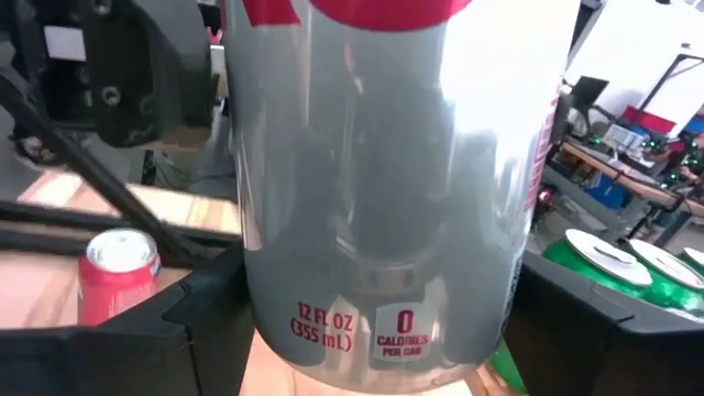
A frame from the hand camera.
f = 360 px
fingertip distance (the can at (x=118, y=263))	29.2 centimetres
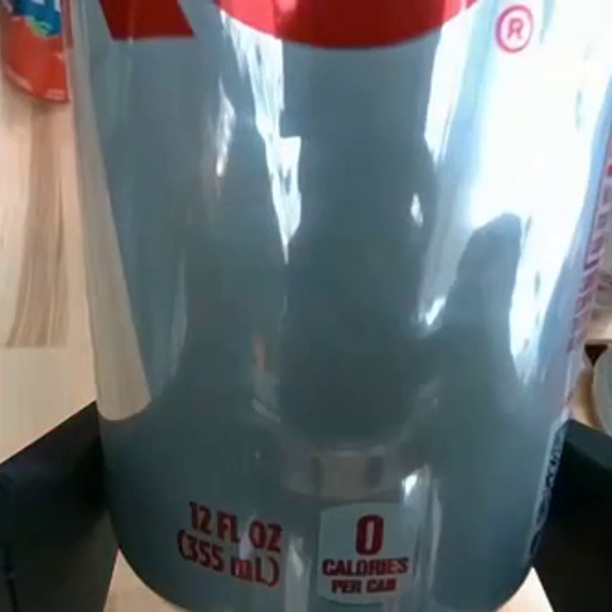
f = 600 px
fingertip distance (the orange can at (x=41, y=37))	34.4 centimetres
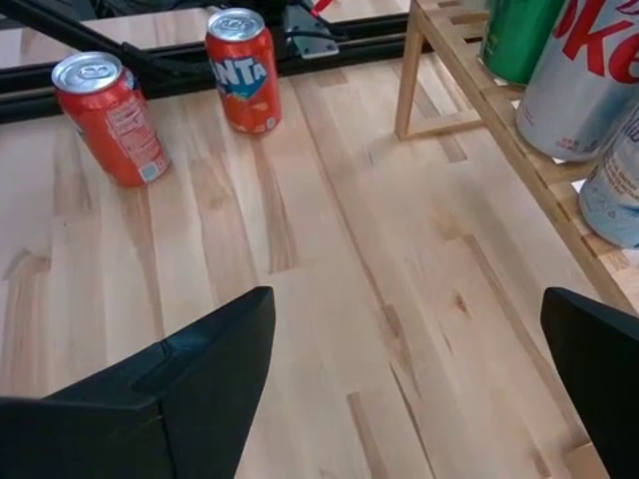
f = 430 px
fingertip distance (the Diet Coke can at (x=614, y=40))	18.2 centimetres
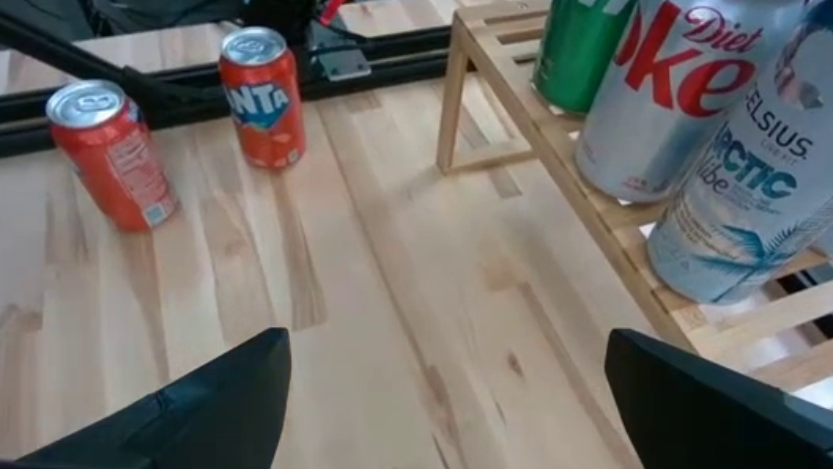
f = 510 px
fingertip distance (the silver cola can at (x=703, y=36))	18.2 centimetres
